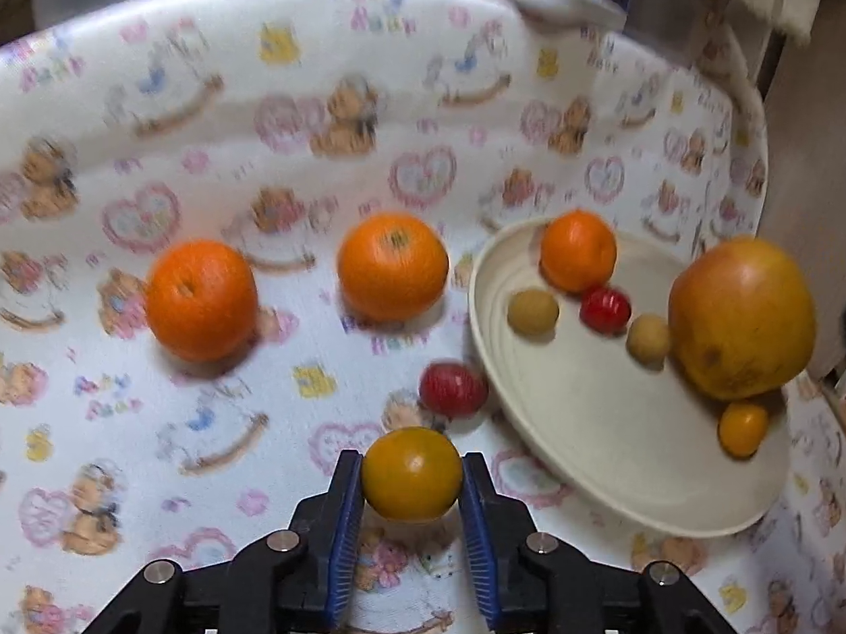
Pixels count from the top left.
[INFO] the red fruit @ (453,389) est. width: 1.0 in
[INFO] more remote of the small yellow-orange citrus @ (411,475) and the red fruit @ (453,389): the red fruit
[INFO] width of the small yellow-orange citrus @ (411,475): 1.1 in
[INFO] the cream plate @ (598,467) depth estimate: 6.0 in
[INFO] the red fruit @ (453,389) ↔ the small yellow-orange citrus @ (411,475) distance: 2.1 in
